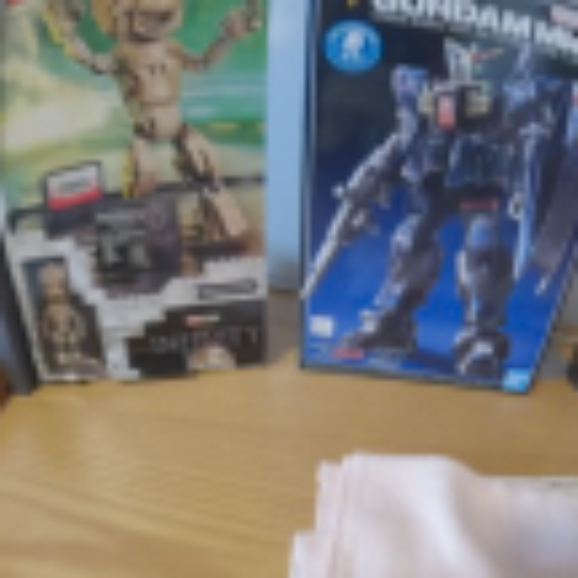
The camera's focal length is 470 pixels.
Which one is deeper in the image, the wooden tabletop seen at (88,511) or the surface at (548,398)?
surface at (548,398)
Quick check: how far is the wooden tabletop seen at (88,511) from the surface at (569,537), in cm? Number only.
29.2
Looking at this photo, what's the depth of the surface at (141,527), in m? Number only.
0.235
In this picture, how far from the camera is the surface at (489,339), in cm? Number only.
32.6
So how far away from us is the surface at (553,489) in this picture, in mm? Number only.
241
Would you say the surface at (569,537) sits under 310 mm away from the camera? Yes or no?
yes
